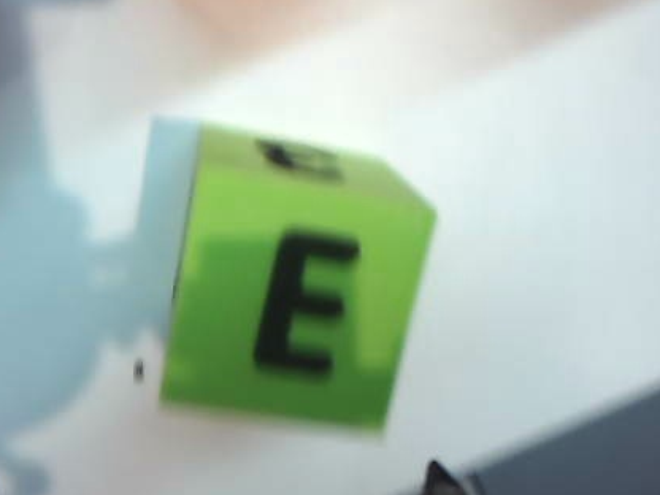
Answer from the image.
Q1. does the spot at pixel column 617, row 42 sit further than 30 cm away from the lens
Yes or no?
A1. no

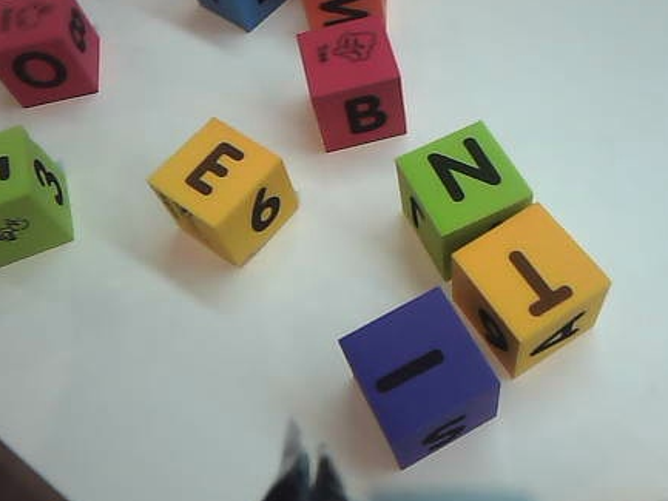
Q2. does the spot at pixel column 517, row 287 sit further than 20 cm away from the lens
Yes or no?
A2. yes

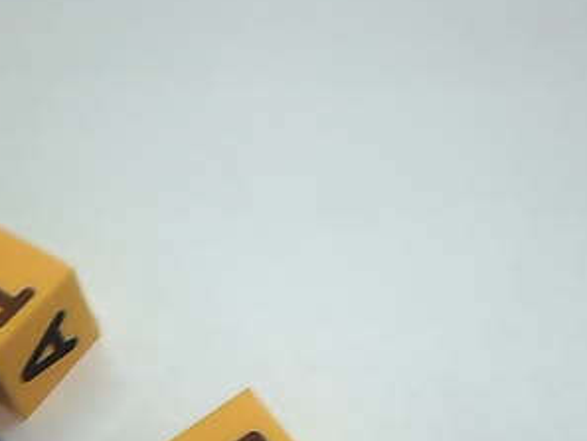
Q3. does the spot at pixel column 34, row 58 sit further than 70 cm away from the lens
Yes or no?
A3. no

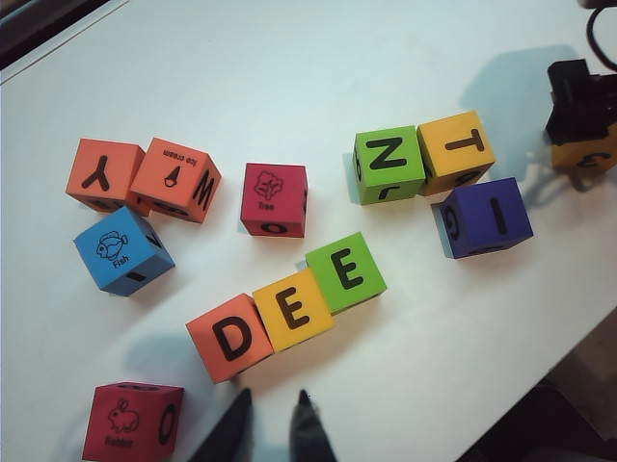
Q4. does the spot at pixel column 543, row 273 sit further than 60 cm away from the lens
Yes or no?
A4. no

